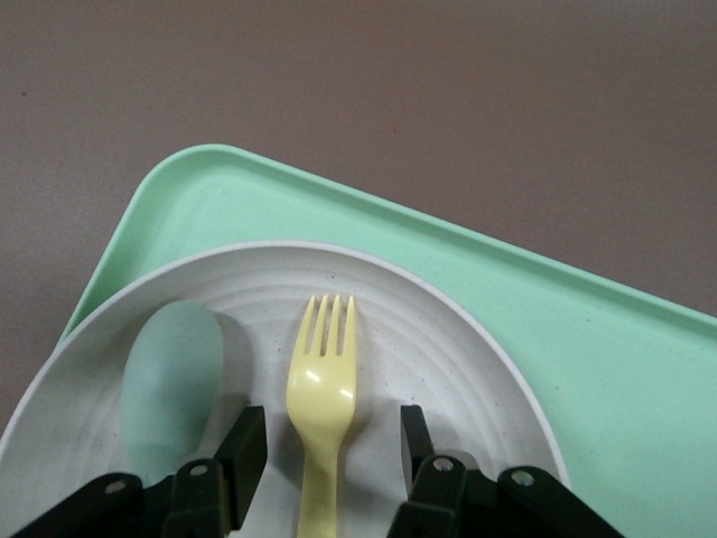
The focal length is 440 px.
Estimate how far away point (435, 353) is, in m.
0.17
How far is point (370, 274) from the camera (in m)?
0.16
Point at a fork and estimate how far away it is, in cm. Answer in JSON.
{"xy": [322, 370], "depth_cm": 15.4}
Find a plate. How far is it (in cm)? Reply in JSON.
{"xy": [427, 355], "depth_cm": 16.6}
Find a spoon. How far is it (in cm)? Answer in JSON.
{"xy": [175, 361], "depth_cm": 14.7}
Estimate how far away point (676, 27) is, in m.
0.20
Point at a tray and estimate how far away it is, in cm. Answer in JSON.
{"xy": [618, 364], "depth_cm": 16.7}
